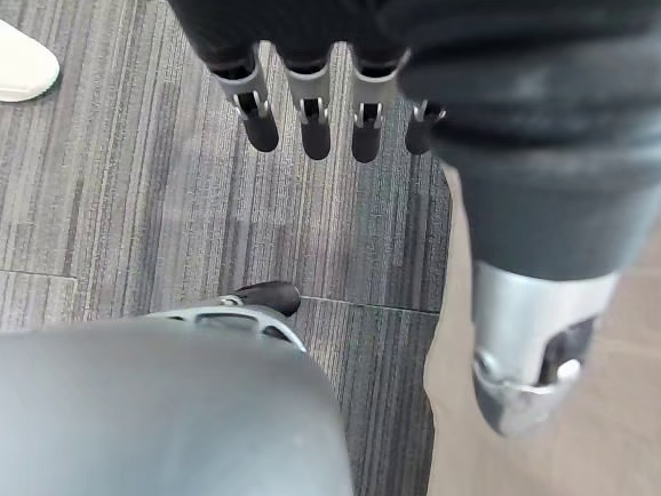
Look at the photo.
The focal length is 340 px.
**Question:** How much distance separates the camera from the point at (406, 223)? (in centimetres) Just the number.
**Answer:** 61.6

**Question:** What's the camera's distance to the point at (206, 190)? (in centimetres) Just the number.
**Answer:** 59.0

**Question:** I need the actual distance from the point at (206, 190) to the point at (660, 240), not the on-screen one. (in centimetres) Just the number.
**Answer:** 57.1

